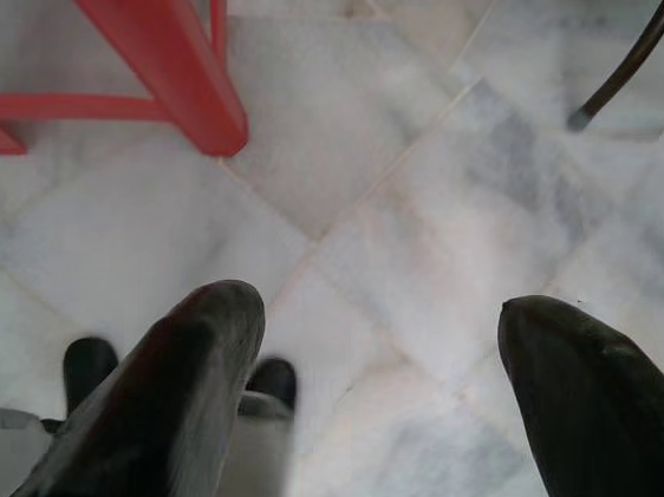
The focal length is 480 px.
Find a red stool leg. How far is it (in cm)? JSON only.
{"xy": [157, 34], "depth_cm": 39.0}
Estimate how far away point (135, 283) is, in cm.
62.4
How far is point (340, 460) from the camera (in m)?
0.628
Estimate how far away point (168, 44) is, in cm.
40.7
